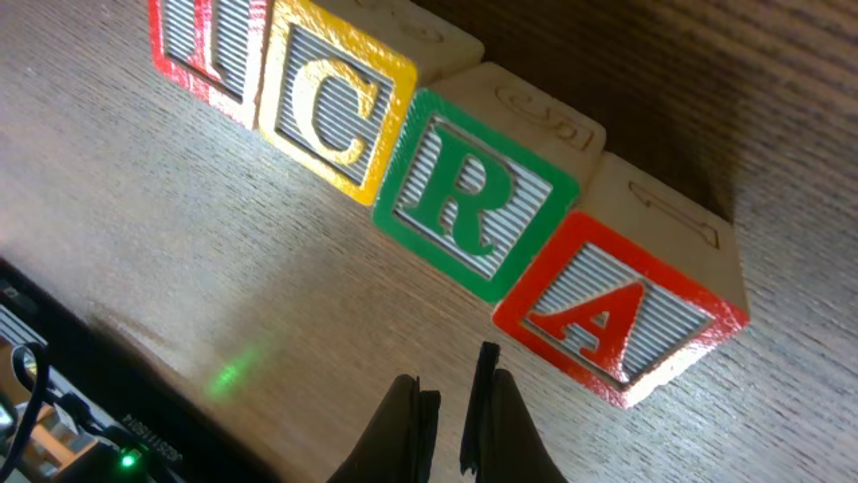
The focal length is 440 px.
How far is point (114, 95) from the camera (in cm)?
15.7
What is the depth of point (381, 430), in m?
0.068
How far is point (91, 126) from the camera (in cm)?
17.4
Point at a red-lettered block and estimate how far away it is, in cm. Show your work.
Pixel: (618, 319)
Edge pixels: (534, 261), (688, 364)
Size in the image = sqrt((688 - 534)^2 + (364 - 261)^2) = 185 px
Actual size ≈ 3.0 cm
Depth = focal length * actual size / size in the image = 440 * 3.0 / 185 = 7.1 cm
